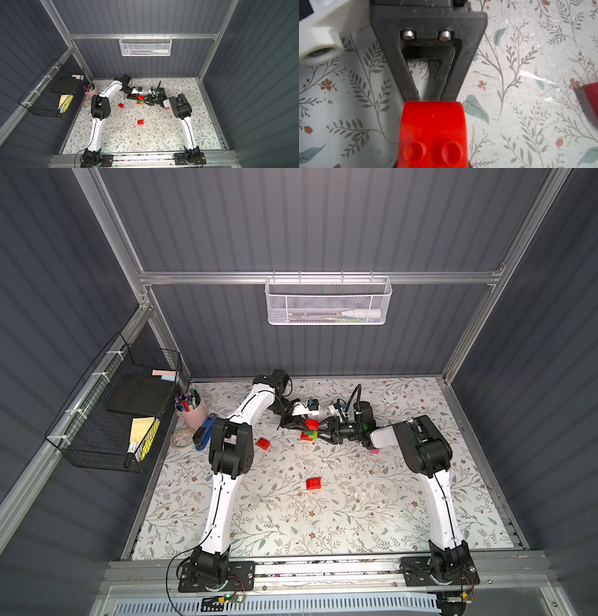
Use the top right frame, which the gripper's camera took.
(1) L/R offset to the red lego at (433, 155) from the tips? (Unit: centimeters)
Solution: 0.1 cm right
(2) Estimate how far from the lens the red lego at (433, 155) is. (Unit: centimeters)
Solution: approx. 7.1 cm
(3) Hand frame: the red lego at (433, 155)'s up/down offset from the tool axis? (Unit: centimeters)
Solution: 2.6 cm up
